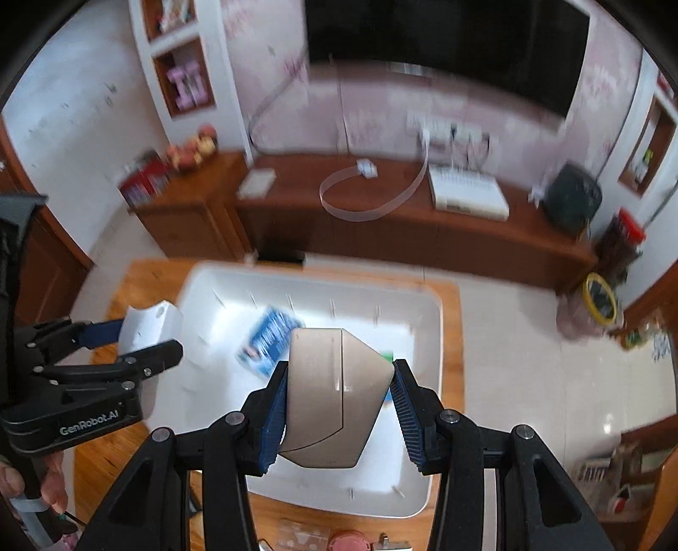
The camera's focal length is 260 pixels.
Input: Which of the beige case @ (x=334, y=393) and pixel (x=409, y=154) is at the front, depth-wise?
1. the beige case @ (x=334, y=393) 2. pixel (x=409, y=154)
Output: 1
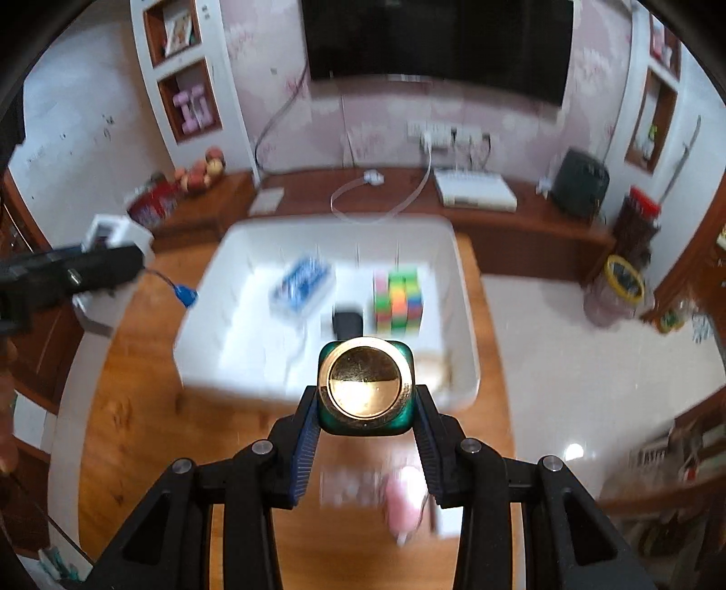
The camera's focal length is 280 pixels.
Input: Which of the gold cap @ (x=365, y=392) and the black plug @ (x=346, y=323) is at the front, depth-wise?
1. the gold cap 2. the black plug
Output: 1
